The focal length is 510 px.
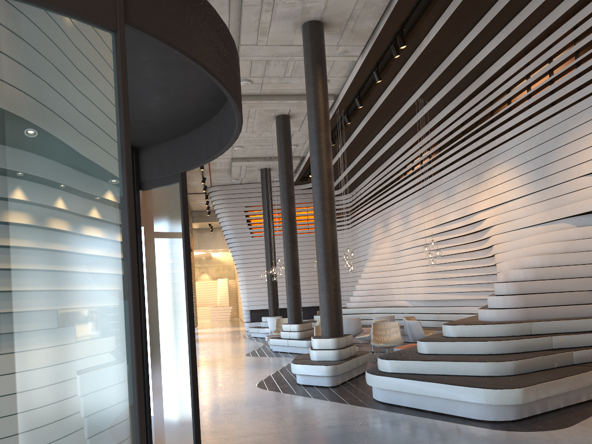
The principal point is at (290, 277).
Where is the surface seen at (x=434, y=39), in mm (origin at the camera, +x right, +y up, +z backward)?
(2533, 4177, -8941)

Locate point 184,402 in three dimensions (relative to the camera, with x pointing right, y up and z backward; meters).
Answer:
(-0.83, -0.98, -3.99)

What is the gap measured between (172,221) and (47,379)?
2.67m

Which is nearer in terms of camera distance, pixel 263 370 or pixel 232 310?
pixel 263 370

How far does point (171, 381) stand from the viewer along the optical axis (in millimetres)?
4070

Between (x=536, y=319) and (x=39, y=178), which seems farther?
(x=536, y=319)

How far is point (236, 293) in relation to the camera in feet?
131

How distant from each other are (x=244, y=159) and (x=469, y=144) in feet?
27.9

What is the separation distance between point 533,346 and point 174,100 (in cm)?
528

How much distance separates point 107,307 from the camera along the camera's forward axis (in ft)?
5.42

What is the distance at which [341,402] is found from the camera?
22.0ft

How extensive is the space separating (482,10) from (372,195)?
953cm

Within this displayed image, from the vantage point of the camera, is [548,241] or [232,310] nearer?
[548,241]

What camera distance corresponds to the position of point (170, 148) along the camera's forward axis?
157 inches

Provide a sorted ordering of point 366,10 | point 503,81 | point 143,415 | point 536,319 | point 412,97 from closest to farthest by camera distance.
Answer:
point 143,415 → point 536,319 → point 366,10 → point 503,81 → point 412,97

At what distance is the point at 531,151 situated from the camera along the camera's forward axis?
27.5 feet

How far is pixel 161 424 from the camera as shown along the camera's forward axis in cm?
412

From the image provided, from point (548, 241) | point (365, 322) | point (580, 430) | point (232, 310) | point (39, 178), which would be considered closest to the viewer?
point (39, 178)

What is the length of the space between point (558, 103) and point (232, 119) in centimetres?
652

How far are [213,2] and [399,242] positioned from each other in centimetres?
867

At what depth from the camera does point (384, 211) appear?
52.5 feet

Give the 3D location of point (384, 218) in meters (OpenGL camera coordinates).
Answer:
(2.97, 1.85, -16.00)

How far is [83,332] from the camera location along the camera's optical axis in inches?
62.6
